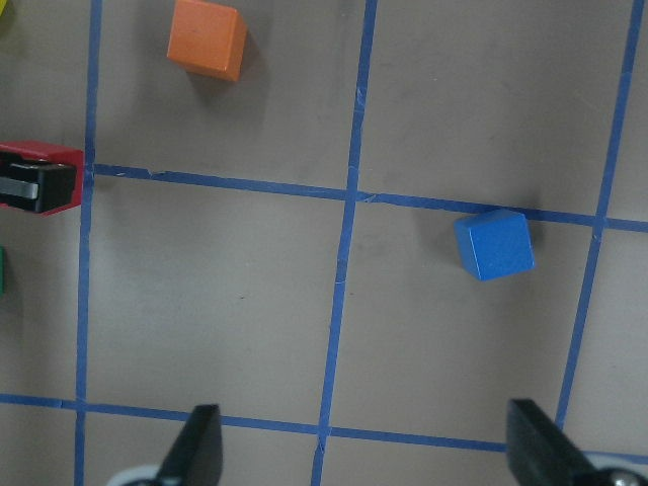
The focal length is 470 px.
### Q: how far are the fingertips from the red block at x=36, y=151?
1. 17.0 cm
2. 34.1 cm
2. 34.1 cm

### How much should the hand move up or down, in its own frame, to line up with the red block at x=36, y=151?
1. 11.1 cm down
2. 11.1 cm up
2. 11.1 cm up

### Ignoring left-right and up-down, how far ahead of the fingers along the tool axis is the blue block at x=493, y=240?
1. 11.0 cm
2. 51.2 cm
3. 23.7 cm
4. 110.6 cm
3. 23.7 cm

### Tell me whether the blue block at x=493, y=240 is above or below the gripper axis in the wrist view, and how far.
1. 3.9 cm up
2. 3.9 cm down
1. 3.9 cm up

